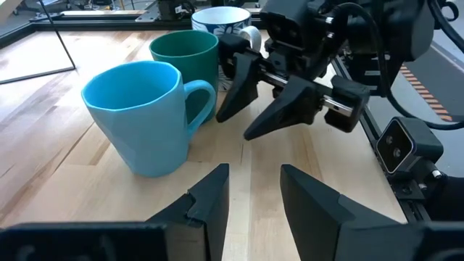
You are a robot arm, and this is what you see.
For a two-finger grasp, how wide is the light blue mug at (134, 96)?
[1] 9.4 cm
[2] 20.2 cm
[1]
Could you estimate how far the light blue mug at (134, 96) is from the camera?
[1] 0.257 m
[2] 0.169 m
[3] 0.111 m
[1]
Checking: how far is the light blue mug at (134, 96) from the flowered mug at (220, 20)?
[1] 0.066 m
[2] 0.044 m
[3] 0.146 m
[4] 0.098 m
[3]
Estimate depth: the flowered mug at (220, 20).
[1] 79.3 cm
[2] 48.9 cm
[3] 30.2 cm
[3]
